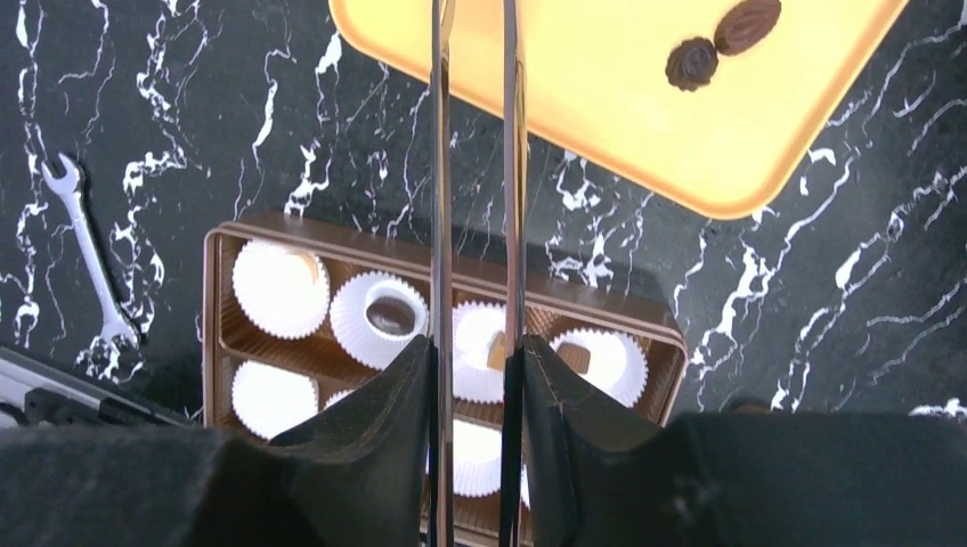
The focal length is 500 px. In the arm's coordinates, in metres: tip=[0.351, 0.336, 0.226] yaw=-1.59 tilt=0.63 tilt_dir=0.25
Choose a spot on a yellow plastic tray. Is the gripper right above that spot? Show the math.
Yellow plastic tray: at (709, 145)
Where the gripper would land: (534, 226)
Error right in the picture ~ 0.109 m
Error up in the picture ~ 0.055 m
Picture right, in the arm's axes = (cos(yaw), sin(yaw)) = (cos(-1.59), sin(-1.59)) = (-0.019, -1.000)
Picture up, in the arm's axes = (-sin(yaw), cos(yaw)) = (1.000, -0.019)
Move = error right * picture right + error up * picture up = 0.109 * (-0.019, -1.000) + 0.055 * (1.000, -0.019) = (0.053, -0.110) m
Target = tip + move = (0.351, 0.336) + (0.053, -0.110) = (0.404, 0.226) m
Distance to move = sqrt(0.053**2 + (-0.110)**2) = 0.122 m
Lined up (within 0.02 m)? 0.122 >= 0.02, so no
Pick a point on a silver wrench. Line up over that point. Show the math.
Silver wrench: at (65, 187)
Where the gripper would land: (534, 226)
Error right in the picture ~ -0.376 m
Error up in the picture ~ 0.025 m
Picture right, in the arm's axes = (cos(yaw), sin(yaw)) = (cos(-1.59), sin(-1.59)) = (-0.019, -1.000)
Picture up, in the arm's axes = (-sin(yaw), cos(yaw)) = (1.000, -0.019)
Move = error right * picture right + error up * picture up = -0.376 * (-0.019, -1.000) + 0.025 * (1.000, -0.019) = (0.032, 0.376) m
Target = tip + move = (0.351, 0.336) + (0.032, 0.376) = (0.383, 0.712) m
Distance to move = sqrt(0.032**2 + 0.376**2) = 0.377 m
Lined up to begin with (within 0.02 m)? 0.377 >= 0.02, so no
